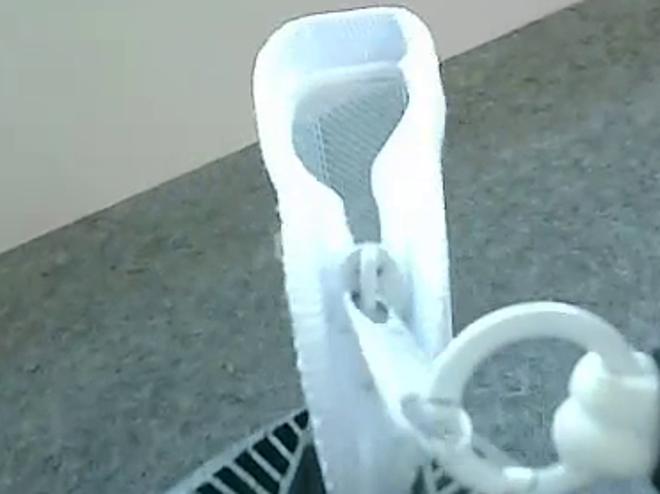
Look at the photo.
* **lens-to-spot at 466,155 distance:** 47cm
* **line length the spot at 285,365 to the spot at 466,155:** 17cm
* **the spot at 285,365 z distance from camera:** 38cm
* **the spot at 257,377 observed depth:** 38cm
